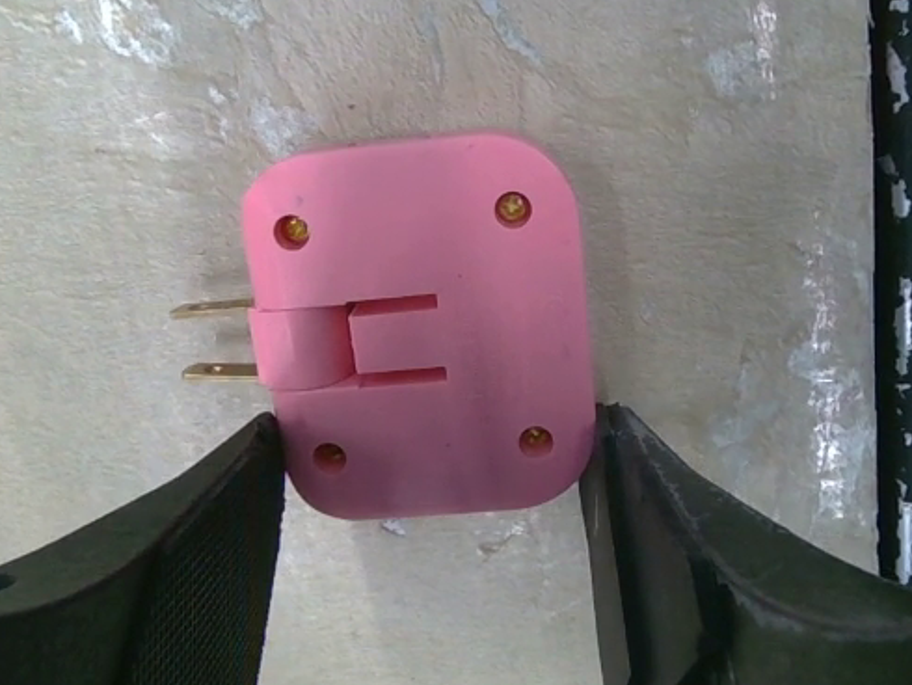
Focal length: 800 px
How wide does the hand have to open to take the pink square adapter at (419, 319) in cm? 5.7 centimetres
